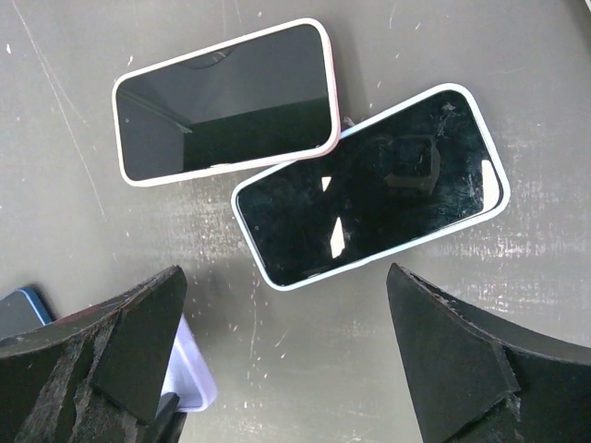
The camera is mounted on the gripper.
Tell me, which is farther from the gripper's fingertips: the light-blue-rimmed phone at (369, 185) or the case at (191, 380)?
the case
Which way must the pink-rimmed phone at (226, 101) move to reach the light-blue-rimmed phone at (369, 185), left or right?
right
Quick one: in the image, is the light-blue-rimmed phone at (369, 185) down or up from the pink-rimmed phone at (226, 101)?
down
